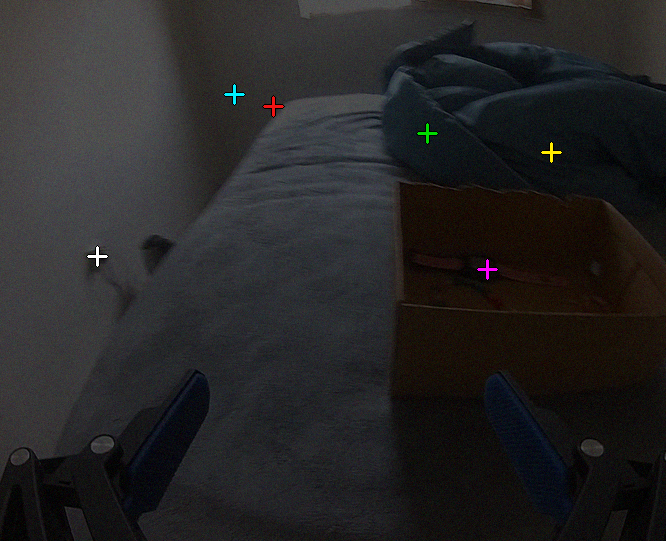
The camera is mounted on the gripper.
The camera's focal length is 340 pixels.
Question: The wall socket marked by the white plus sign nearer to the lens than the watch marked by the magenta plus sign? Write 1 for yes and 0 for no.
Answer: 0

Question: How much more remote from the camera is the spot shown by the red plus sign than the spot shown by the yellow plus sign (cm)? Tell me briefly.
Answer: Looks like 135.9 cm.

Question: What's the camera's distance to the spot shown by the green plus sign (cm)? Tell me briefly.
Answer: The depth is 61.5 cm.

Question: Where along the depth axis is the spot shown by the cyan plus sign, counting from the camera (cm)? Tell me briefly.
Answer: Maybe 182.0 cm.

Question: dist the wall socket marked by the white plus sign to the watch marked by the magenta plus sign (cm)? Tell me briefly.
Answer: Roughly 124.6 cm in a straight line.

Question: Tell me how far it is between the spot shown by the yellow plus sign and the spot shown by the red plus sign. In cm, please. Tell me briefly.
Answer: About 173.6 cm apart.

